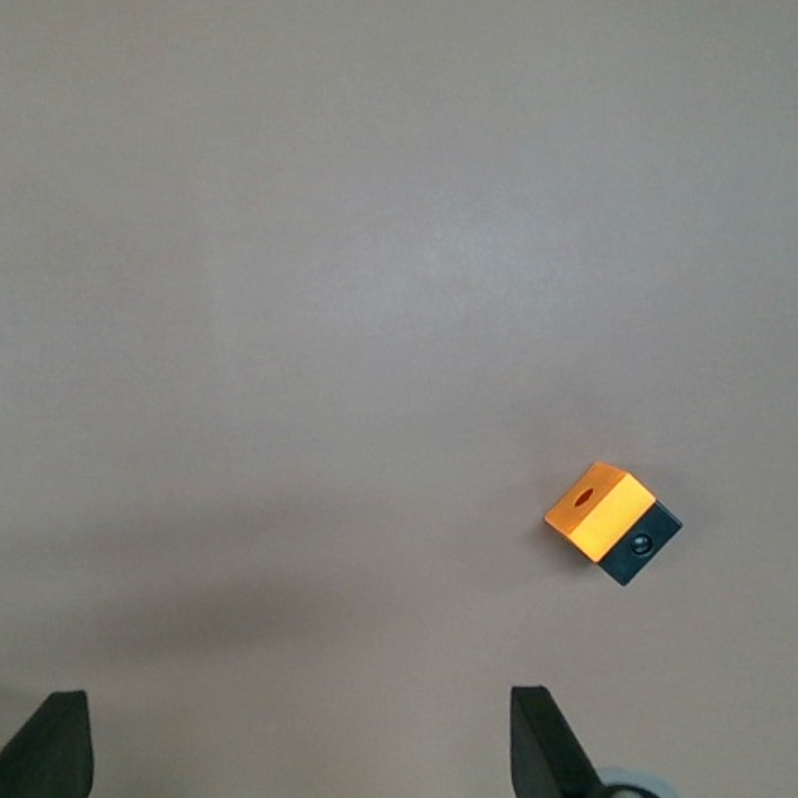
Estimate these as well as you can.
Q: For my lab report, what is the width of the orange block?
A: 0.073 m
